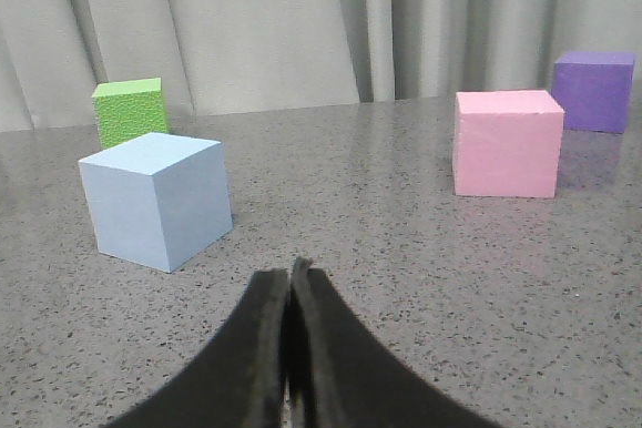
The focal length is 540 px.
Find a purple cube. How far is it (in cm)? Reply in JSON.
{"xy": [591, 87], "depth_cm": 47.3}
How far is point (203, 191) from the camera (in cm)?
32.7
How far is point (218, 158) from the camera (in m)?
0.336
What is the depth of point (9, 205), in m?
0.426
